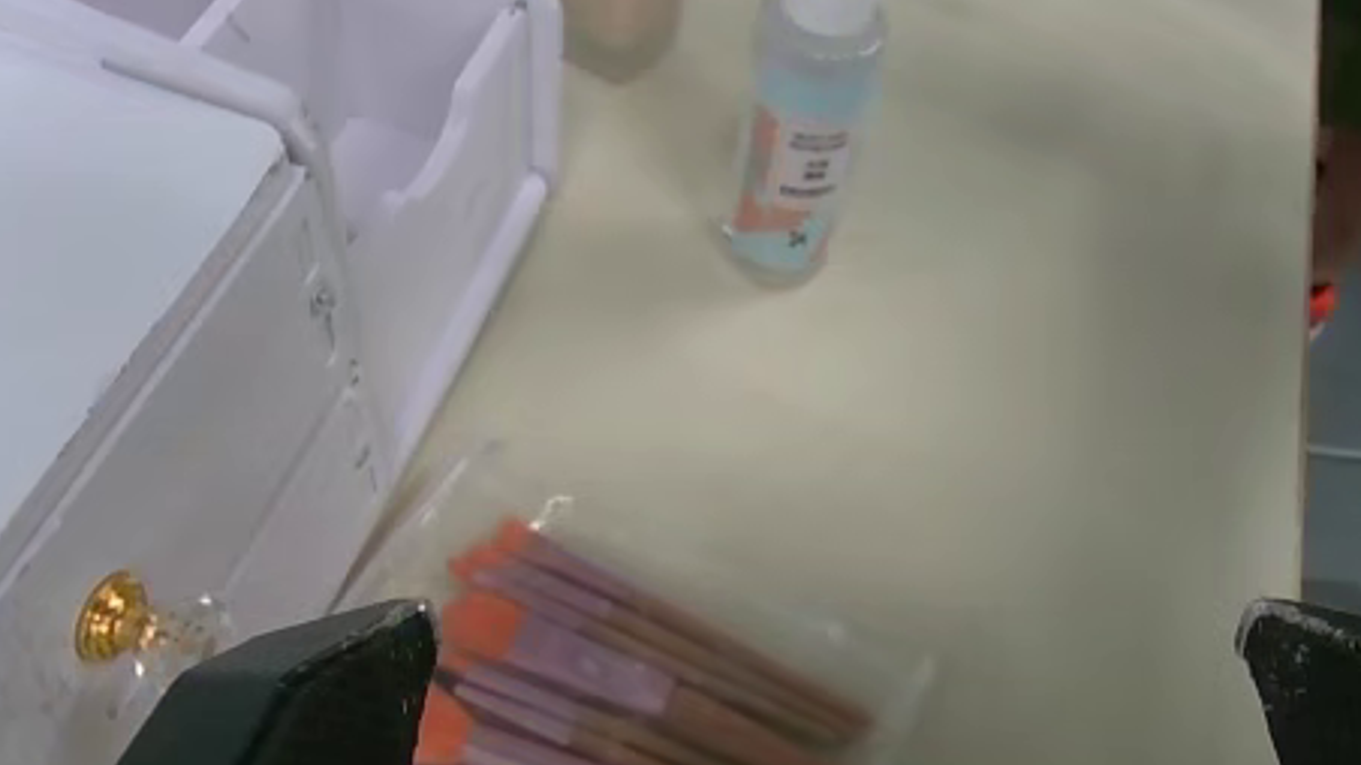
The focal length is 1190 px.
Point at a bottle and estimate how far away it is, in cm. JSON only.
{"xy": [823, 22], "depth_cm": 27.1}
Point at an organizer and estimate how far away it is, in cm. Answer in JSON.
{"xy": [194, 332], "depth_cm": 17.6}
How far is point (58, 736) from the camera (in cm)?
17.2
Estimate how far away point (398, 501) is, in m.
0.295
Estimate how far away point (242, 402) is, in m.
0.196
